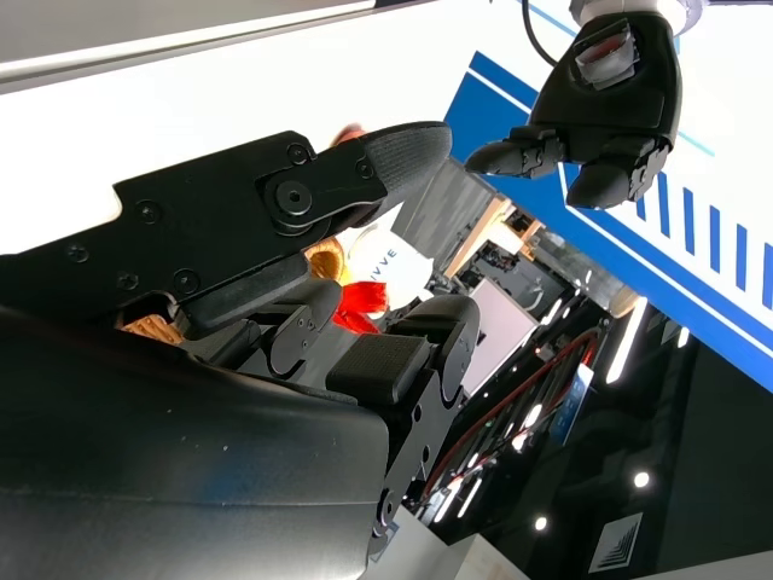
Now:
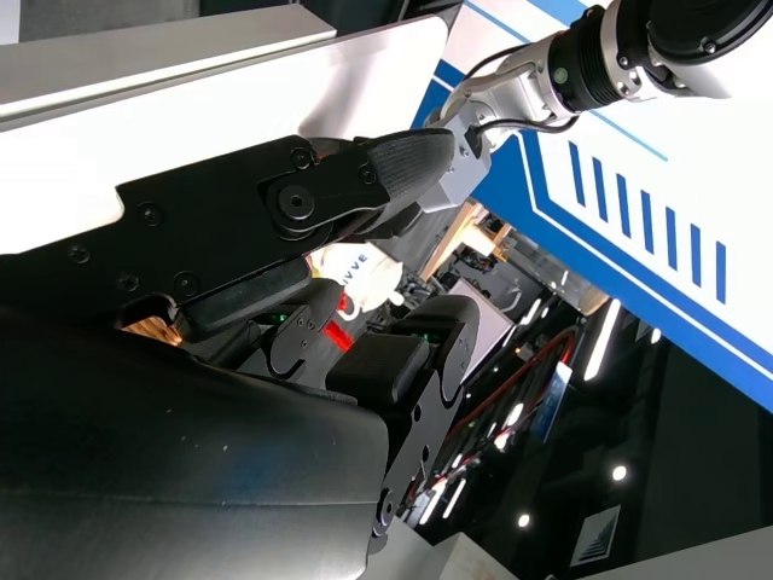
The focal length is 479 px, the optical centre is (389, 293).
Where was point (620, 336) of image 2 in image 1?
[644, 339]
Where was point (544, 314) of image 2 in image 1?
[565, 315]
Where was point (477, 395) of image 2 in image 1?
[495, 395]
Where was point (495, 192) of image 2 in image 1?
[526, 187]
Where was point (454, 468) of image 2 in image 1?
[470, 467]
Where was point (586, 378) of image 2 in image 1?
[608, 381]
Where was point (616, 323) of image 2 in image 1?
[641, 325]
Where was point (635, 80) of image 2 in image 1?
moved
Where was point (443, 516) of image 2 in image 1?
[458, 515]
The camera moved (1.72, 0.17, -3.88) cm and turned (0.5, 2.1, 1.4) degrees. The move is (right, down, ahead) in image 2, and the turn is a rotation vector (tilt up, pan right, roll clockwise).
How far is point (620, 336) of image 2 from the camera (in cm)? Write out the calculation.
Match in image 1: (644, 339)
Lens distortion: small
Without the rotation = (644, 339) rotated by (-0.5, -2.1, -1.4) degrees = (623, 336)
Disparity in x = 623 - 620 = 3 px, too small to triangulate
Estimated depth ≈ 421.0 cm
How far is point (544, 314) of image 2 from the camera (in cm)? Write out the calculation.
Match in image 1: (565, 315)
Lens distortion: small
Without the rotation = (565, 315) rotated by (-0.5, -2.1, -1.4) degrees = (546, 315)
Disparity in x = 546 - 544 = 2 px, too small to triangulate
Estimated depth ≈ 487.8 cm
